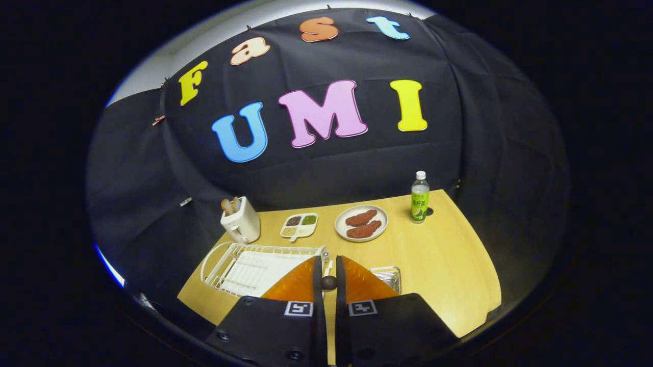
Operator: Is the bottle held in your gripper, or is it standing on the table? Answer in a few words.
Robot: Standing on the table
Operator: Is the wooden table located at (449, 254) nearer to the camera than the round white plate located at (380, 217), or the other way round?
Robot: wooden table
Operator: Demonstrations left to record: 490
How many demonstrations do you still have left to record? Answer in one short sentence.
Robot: I have 490 demonstrations left to record.
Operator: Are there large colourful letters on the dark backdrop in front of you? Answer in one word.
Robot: Yes
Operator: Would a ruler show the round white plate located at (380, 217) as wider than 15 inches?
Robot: no
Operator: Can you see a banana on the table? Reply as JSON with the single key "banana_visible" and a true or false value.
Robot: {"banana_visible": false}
